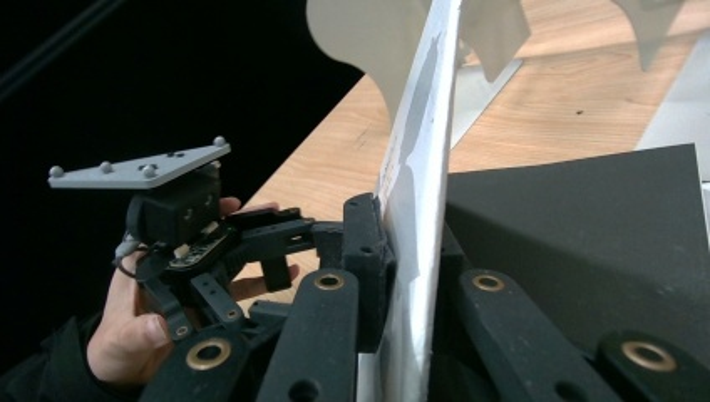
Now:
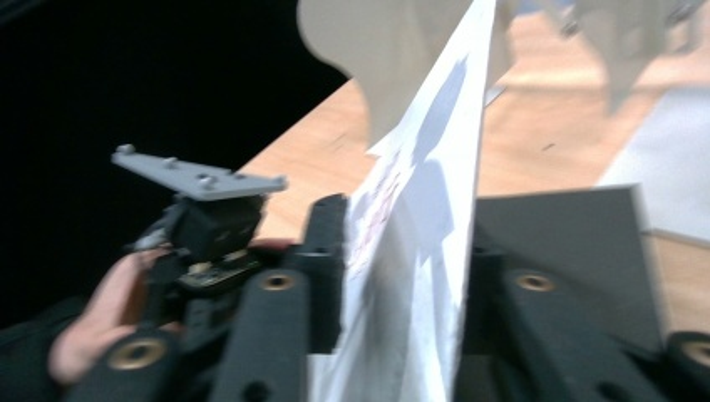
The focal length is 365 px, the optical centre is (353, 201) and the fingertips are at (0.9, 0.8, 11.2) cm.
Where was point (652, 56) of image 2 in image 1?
[681, 1]
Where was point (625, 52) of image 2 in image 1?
[649, 3]
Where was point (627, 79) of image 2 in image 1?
[655, 31]
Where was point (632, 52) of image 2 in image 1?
[658, 1]
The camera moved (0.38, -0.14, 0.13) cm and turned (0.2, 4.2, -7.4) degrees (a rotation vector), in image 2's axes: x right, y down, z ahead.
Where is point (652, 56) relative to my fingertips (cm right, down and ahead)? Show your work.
In image 1: (681, 1)
Lens distortion: small
Corrected for the turn = (681, 1) rotated by (-0.2, -4.2, 7.4) degrees = (656, 54)
Parallax in x = 656 - 652 = 4 px, too small to triangulate
Estimated depth ≈ 25.2 cm
Right of the camera ≈ 20.9 cm
Down from the camera ≈ -10.2 cm
From the fingertips = (right, down, depth) - fingertips = (20.9, -10.2, 25.2) - (0.9, 0.8, 11.2) = (20.0, -11.0, 14.0) cm
Between the fingers? no
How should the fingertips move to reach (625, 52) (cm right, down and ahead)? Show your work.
In image 1: (649, 3)
Lens distortion: small
Corrected for the turn = (649, 3) rotated by (-0.2, -4.2, 7.4) degrees = (628, 51)
Parallax in x = 628 - 625 = 3 px, too small to triangulate
Estimated depth ≈ 23.1 cm
Right of the camera ≈ 17.4 cm
Down from the camera ≈ -9.6 cm
From the fingertips = (right, down, depth) - fingertips = (17.4, -9.6, 23.1) - (0.9, 0.8, 11.2) = (16.5, -10.4, 11.9) cm
Between the fingers? no
